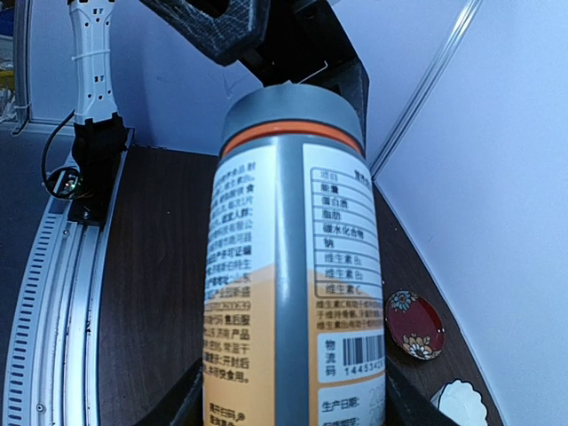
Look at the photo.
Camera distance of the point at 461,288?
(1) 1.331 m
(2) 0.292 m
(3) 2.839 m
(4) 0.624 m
(4) 0.624 m
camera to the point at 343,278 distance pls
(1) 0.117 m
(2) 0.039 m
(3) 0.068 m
(3) 0.068 m
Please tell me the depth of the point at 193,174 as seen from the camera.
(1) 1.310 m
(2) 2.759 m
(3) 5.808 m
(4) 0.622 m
(4) 0.622 m
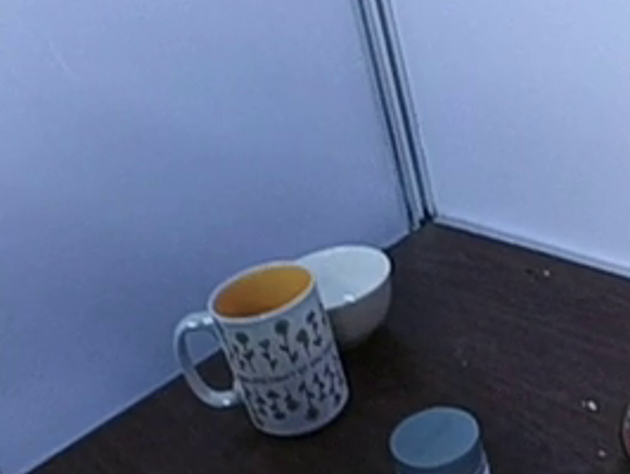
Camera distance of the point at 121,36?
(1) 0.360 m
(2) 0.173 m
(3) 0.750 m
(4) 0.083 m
(3) 0.750 m
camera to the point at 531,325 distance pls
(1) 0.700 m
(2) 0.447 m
(1) 0.700 m
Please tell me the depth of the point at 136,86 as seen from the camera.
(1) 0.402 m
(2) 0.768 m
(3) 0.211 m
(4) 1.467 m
(2) 0.768 m
